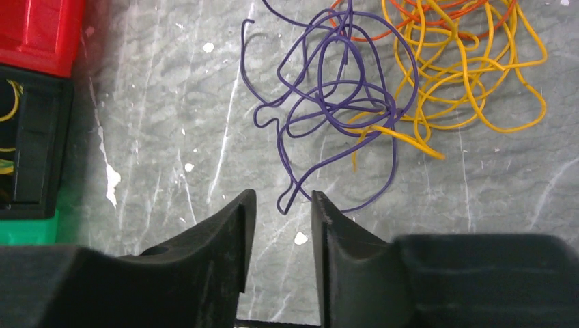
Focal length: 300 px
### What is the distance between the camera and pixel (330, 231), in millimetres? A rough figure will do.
92

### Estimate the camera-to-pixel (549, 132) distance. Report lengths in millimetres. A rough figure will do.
176

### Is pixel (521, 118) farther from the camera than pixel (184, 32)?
Nope

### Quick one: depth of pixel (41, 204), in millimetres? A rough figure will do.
243

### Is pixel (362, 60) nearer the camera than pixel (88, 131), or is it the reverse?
pixel (362, 60)

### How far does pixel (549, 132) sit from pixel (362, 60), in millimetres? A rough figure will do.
120

